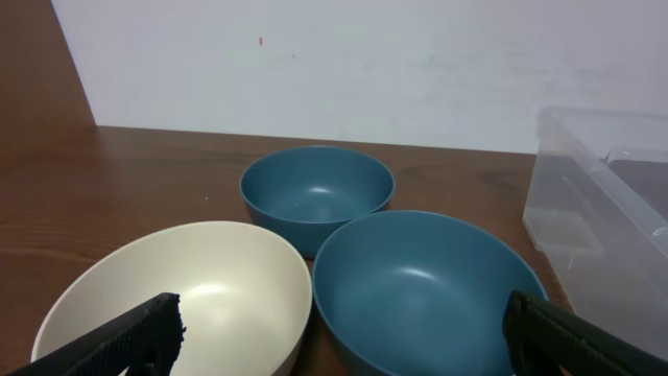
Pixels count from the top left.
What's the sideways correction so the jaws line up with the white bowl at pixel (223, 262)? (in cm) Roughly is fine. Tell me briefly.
Should be 10cm to the left.
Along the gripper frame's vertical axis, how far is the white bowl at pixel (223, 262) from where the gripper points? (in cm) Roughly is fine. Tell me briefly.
Move the gripper 12cm down.
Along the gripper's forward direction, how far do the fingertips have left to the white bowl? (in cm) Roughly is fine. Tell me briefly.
17cm forward.
